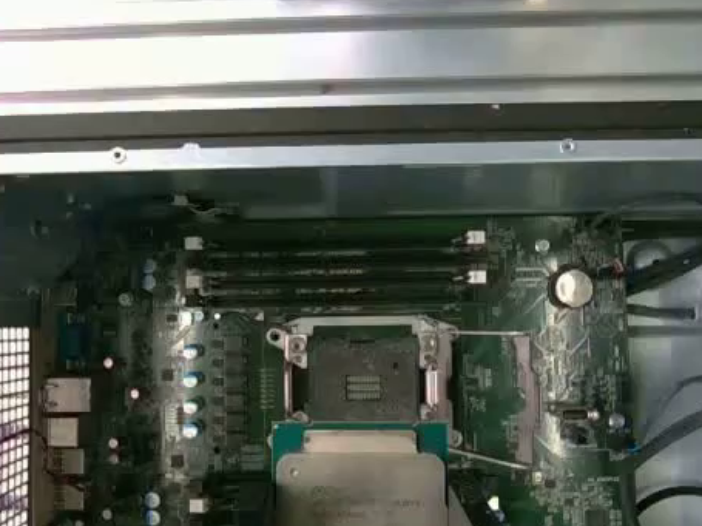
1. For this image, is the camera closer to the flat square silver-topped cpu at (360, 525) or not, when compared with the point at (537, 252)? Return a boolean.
true
